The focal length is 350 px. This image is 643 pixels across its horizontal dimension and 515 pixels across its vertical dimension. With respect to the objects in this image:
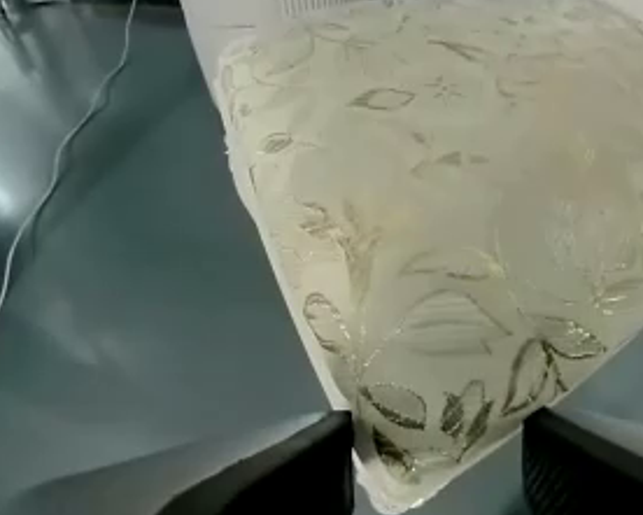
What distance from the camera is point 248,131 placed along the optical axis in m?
0.131

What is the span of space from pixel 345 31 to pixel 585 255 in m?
0.136

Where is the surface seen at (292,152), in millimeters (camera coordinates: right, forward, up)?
(-11, 121, 36)

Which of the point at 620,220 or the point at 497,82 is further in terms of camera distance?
the point at 497,82

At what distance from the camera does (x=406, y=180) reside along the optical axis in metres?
0.107

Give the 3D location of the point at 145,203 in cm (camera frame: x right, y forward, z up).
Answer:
(-34.5, 68.9, 10.0)

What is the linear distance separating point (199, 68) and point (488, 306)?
1076 millimetres

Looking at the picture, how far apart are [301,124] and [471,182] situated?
0.064 m

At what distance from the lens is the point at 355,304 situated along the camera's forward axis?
9.8 cm

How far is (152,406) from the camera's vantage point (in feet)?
1.578

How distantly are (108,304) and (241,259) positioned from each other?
24.1 centimetres

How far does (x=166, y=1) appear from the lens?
1.281 meters

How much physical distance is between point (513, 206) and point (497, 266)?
2.2 cm

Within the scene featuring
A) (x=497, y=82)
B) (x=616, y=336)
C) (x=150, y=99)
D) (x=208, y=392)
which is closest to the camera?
(x=616, y=336)

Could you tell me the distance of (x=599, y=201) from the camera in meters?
0.090

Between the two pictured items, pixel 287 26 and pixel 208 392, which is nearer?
pixel 287 26

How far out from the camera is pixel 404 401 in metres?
0.085

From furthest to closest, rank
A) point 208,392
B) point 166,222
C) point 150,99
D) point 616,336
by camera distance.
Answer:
point 150,99, point 166,222, point 208,392, point 616,336

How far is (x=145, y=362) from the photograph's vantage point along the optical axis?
51.7 cm

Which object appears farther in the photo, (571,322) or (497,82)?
(497,82)

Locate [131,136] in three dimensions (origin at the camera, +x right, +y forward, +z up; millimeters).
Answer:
(-462, 815, 277)

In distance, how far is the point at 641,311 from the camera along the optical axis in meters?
0.078

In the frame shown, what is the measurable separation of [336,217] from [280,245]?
1.9cm
